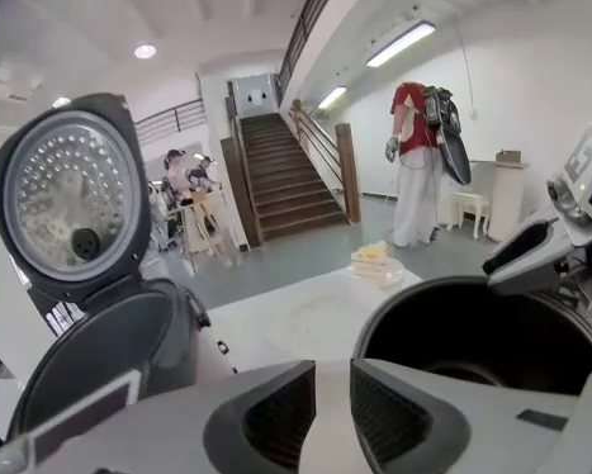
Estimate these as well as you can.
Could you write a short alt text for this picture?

A wide-angle view past two dark gripper fingers shows open cookers on a white table, with a wooden staircase and people in a bright room behind.

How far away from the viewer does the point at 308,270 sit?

1.71 meters

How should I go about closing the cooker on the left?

Swing its raised lid down gently from the outer edge, keeping fingers clear of the hinge and rim.

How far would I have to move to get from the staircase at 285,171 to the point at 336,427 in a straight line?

3.58 meters

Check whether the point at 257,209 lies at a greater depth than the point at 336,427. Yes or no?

yes

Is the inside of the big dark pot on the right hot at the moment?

I can't tell, because a photo doesn't show how warm the pot is.

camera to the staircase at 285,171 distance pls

3.44 meters

